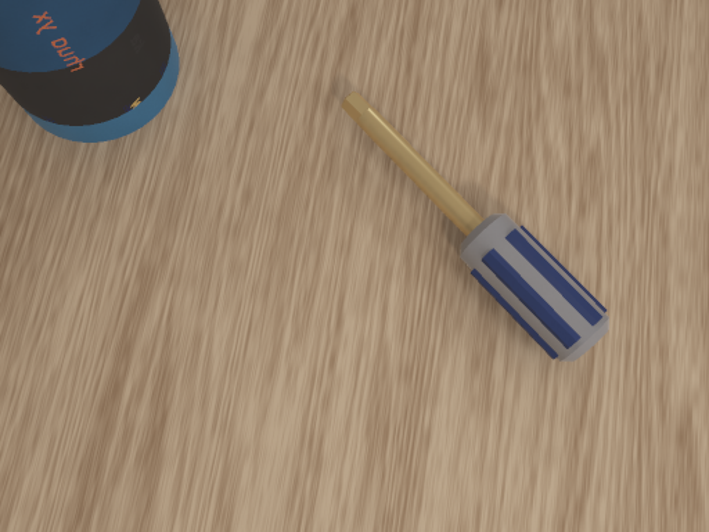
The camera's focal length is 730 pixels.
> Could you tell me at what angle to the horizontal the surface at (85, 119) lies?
89 degrees
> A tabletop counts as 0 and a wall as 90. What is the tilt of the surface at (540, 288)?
7 degrees
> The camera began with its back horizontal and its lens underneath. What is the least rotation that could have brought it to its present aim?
16 degrees
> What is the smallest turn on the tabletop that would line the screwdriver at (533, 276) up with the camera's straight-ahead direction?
42 degrees
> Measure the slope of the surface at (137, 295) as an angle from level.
0 degrees
